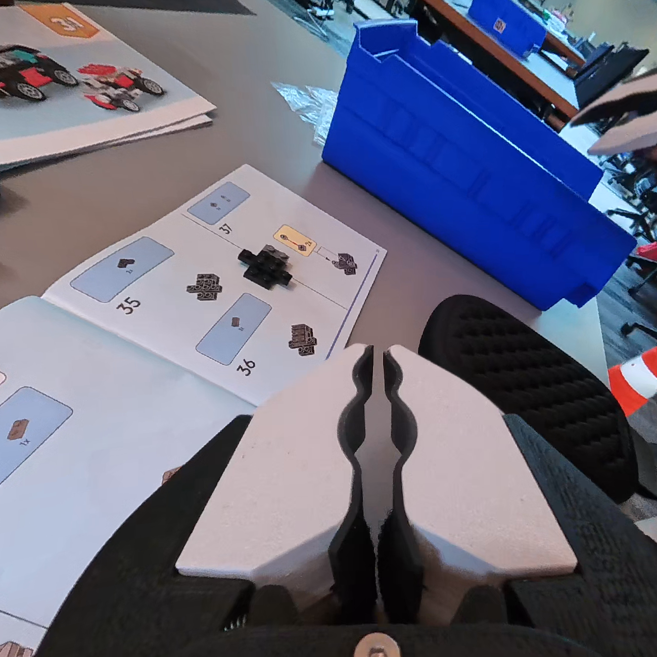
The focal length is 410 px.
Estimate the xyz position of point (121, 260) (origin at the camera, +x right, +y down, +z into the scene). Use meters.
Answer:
(-0.100, -0.031, 0.224)

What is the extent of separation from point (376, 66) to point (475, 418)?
12.86 inches

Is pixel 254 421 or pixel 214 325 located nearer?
pixel 254 421

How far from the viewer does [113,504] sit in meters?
0.146

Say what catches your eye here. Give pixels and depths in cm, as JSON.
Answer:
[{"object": "black padded armrest", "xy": [530, 388], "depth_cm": 26.0}, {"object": "open instruction booklet", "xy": [147, 346], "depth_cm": 19.6}, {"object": "small black lego assembly", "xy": [265, 264], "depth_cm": 26.0}, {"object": "grey table", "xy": [210, 52], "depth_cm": 45.5}]

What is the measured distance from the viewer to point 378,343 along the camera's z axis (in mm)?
260

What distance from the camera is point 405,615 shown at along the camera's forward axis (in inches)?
5.88

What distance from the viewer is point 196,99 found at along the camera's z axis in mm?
365

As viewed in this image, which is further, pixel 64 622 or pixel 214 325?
pixel 214 325

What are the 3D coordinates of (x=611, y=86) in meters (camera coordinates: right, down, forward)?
(1.165, -0.977, 1.661)

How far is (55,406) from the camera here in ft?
0.534

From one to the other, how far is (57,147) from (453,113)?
0.861ft

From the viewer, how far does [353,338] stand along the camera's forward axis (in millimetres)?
255

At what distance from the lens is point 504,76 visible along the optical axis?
5.197ft

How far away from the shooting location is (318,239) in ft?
1.021

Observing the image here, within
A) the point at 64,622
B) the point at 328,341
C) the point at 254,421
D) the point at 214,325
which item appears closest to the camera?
the point at 64,622

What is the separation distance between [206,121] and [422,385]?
1.065 feet

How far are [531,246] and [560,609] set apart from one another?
0.364 metres
